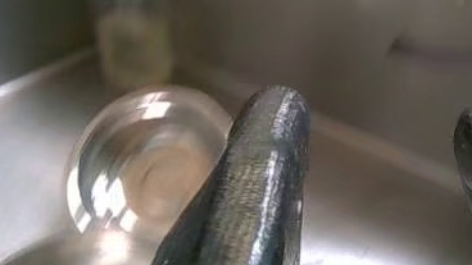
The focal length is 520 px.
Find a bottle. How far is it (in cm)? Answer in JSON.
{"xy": [135, 42], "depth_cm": 57.6}
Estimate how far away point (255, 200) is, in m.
0.063
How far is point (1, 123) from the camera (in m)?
0.533
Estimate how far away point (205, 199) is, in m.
0.064
